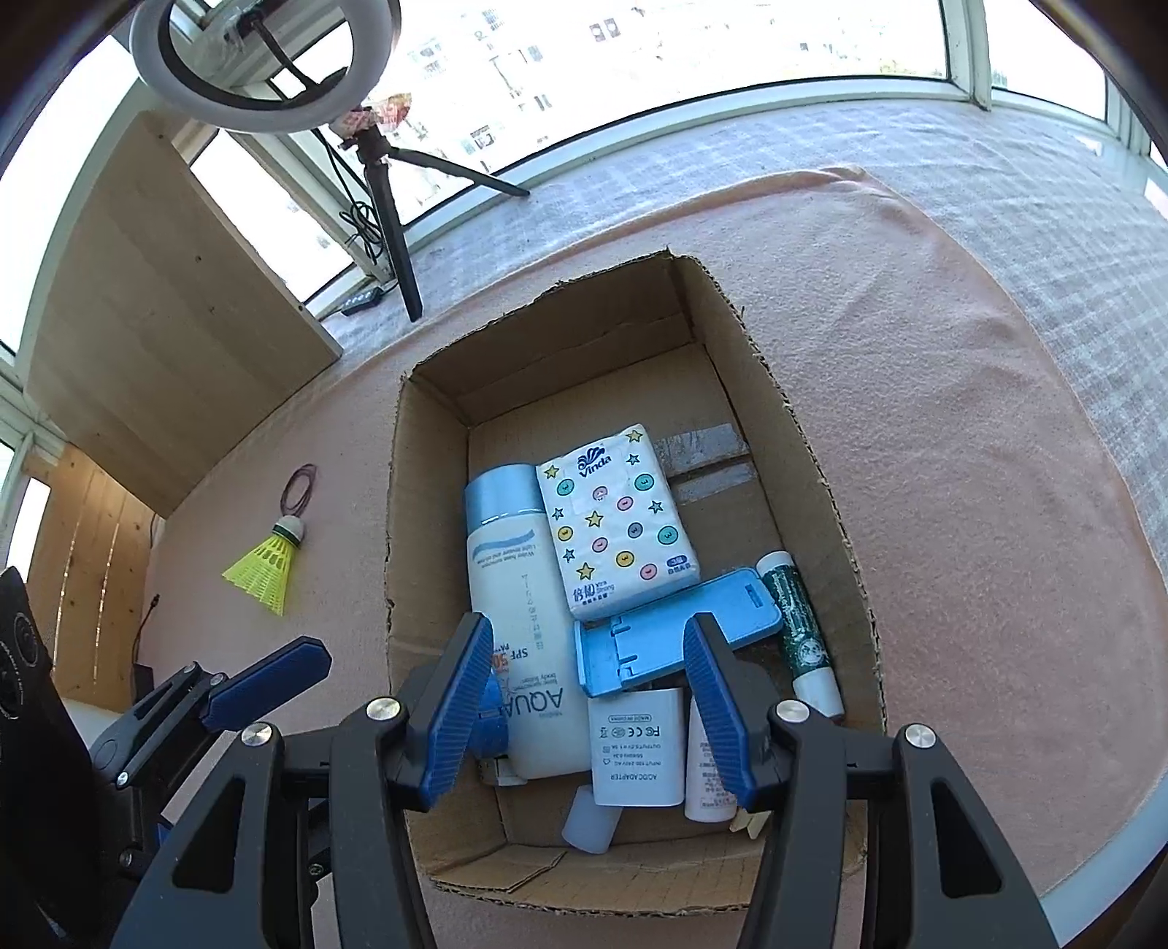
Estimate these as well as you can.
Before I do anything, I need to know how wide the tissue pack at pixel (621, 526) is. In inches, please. Somewhere near 2.0 in.
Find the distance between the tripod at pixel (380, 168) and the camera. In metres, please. About 0.273 m.
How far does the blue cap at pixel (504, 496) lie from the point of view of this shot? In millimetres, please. It's 201 mm away.
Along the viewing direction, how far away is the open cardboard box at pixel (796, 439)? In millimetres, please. The camera is 134 mm from the open cardboard box at pixel (796, 439).
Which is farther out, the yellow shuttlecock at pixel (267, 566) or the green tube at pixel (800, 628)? My answer is the yellow shuttlecock.
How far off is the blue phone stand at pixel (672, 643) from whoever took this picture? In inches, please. Somewhere near 6.1 in.
